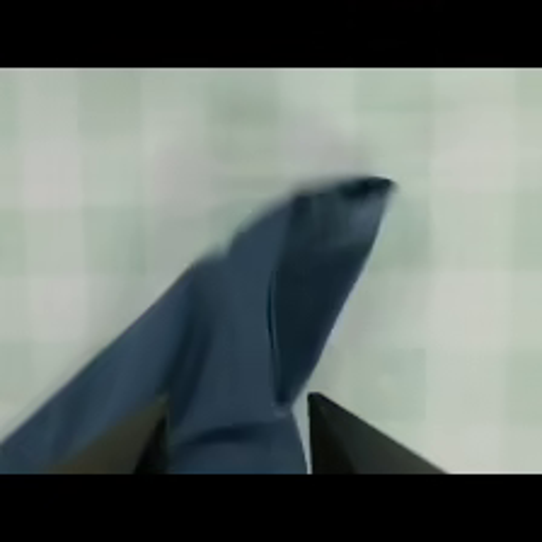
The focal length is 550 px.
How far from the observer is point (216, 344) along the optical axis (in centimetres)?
31.1

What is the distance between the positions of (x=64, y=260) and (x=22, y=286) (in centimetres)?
3.2

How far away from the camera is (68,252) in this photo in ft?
1.117

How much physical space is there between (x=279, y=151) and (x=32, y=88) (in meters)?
0.158

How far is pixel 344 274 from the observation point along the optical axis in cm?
30.4

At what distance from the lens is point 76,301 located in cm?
34.4

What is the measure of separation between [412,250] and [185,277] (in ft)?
0.415

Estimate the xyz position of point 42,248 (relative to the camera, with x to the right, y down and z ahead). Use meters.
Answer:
(-0.119, -0.033, 0.342)

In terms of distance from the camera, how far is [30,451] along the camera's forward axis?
329 mm

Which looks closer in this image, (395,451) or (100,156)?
(395,451)

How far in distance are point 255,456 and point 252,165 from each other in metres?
0.162

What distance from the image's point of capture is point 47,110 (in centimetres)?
33.9

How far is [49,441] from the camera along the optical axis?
1.072 feet

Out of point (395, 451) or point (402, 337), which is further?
point (402, 337)

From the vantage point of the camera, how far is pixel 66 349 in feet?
1.133

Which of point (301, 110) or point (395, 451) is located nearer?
point (395, 451)

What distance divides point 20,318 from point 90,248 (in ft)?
0.209

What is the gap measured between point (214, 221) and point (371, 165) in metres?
0.092

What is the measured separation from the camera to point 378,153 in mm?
297

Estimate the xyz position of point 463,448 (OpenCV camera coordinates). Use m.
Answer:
(0.122, 0.079, 0.297)

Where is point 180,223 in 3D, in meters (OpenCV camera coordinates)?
(-0.032, -0.045, 0.324)
